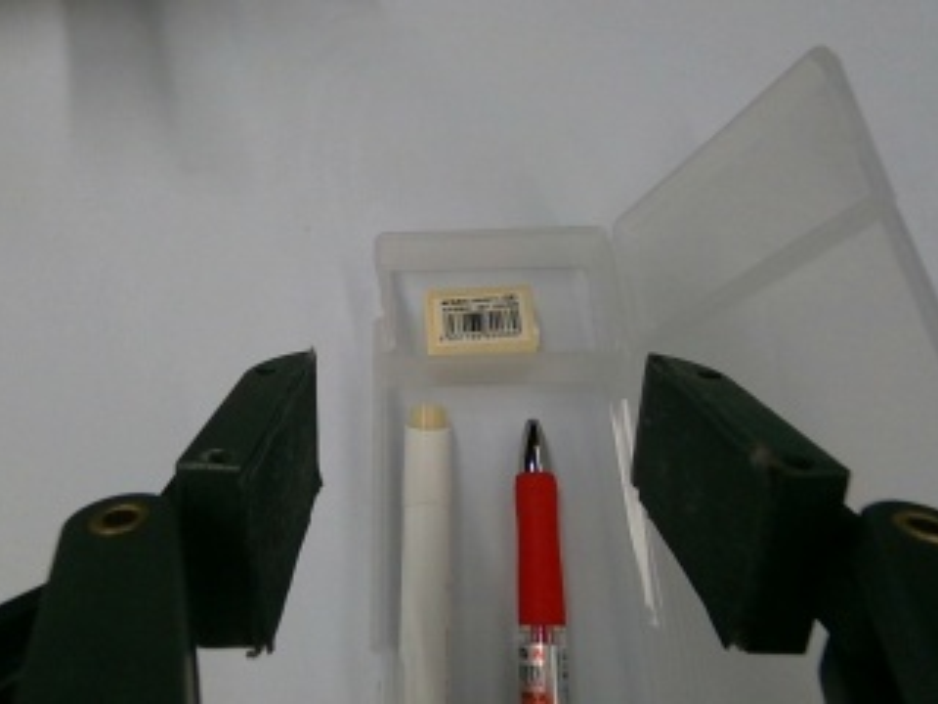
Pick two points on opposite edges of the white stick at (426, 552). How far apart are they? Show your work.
Physical size ≈ 1.2 cm
Edges: (403, 552), (449, 552)
Apparent size = 449 - 403 = 46 px
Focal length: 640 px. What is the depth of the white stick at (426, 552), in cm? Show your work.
Depth = focal length · physical size / apparent size = 640 · 1.2 / 46 = 16.7 cm
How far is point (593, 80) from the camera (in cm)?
25.0
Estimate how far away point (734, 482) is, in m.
0.075
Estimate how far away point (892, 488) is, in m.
0.107
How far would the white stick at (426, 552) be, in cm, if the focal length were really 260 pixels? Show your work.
Depth = focal length · physical size / apparent size = 260 · 1.2 / 46 = 6.8 cm
